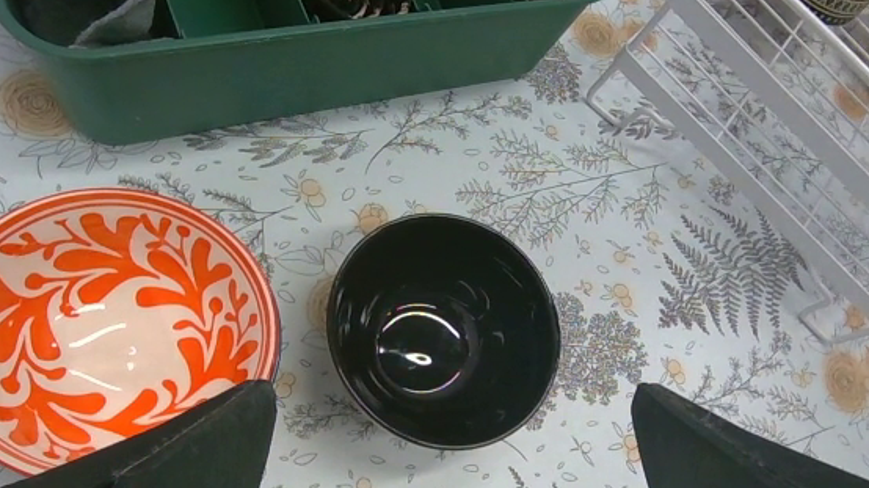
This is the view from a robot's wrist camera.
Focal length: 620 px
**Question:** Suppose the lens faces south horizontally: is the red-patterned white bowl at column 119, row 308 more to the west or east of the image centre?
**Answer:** east

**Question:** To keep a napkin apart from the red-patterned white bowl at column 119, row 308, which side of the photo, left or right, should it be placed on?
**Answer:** right

